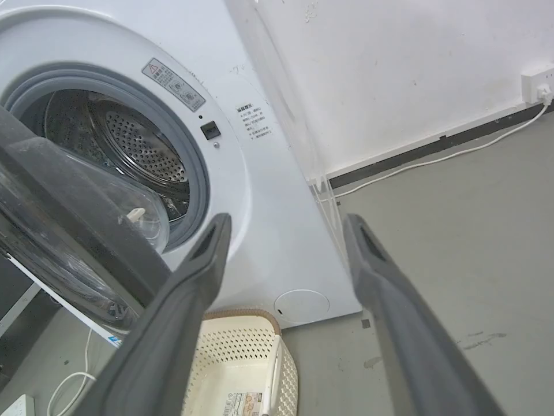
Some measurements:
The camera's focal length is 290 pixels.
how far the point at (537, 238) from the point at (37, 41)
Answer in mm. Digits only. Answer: 918
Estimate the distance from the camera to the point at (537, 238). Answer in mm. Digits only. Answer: 568
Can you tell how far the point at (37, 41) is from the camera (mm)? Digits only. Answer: 343
